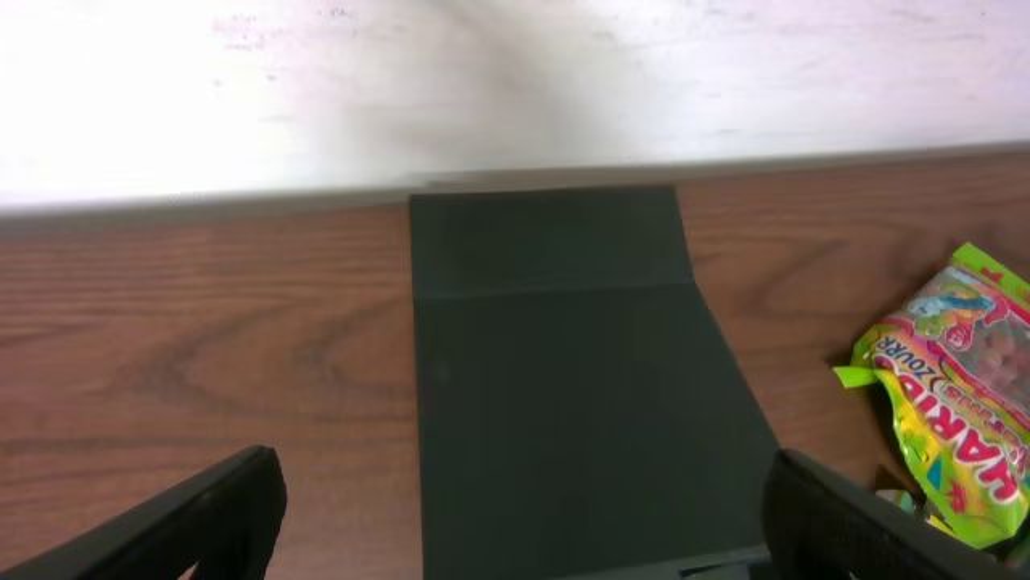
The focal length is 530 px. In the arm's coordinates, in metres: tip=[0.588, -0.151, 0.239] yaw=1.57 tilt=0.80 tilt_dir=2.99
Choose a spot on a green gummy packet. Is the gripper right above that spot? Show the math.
Green gummy packet: pixel (950, 401)
Where the gripper would land: (459, 472)
Error right in the image ~ 0.317 m
Error up in the image ~ 0.047 m
Image right, in the arm's axes = (cos(yaw), sin(yaw)) = (cos(1.57), sin(1.57)) = (0.001, 1.000)
Image up, in the arm's axes = (-sin(yaw), cos(yaw)) = (-1.000, 0.001)
Move = error right * image right + error up * image up = 0.317 * (0.001, 1.000) + 0.047 * (-1.000, 0.001) = (-0.047, 0.317) m
New position = tip + move = (0.588, -0.151) + (-0.047, 0.317) = (0.541, 0.166) m
Distance to move = sqrt((-0.047)**2 + 0.317**2) = 0.320 m
Lined up (within 0.02 m)? 0.320 >= 0.02, so no
